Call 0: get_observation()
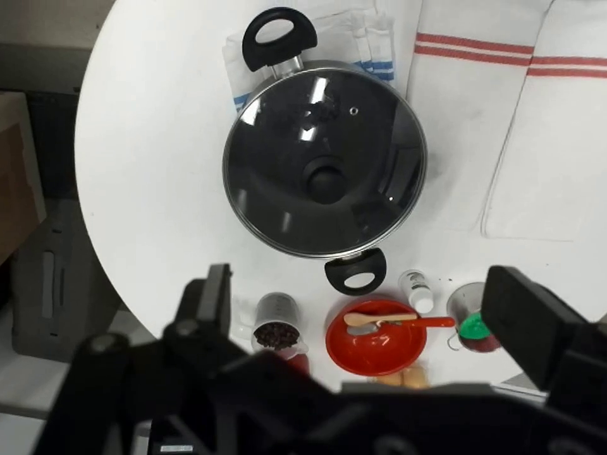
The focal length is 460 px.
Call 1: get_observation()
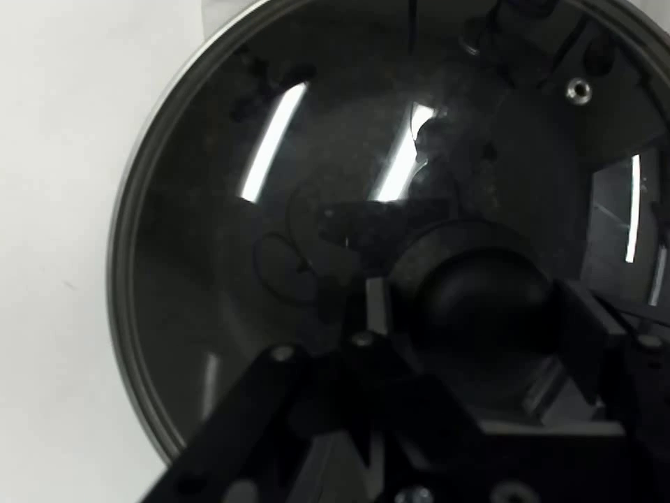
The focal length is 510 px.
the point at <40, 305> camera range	31.5 cm
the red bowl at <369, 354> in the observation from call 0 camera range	84.0 cm
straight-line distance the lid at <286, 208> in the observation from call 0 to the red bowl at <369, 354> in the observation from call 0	37.3 cm
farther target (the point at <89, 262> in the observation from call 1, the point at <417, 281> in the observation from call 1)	The point at <89, 262> in the observation from call 1
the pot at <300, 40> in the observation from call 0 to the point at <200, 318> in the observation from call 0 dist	45.5 cm
